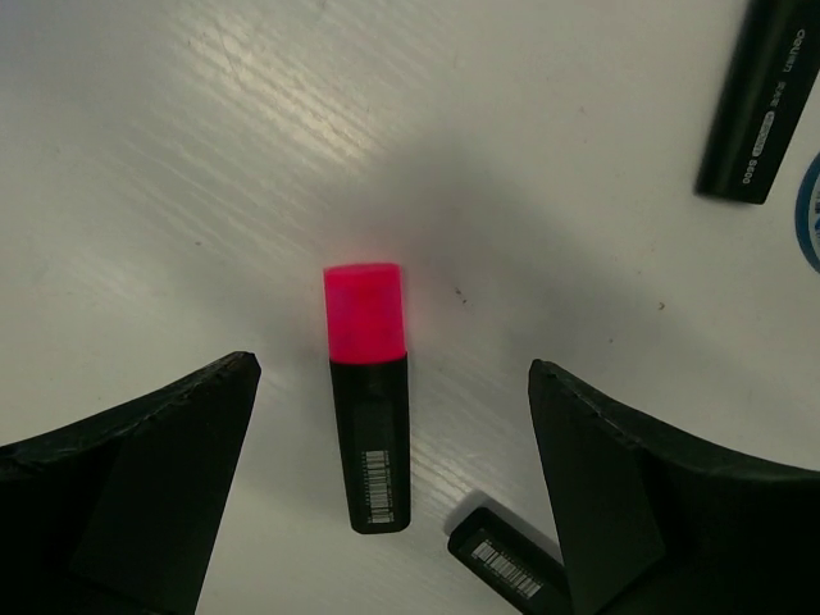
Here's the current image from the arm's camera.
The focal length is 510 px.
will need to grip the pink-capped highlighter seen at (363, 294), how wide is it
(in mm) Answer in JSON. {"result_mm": 26}
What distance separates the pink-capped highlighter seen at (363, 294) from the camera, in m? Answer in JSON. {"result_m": 0.17}
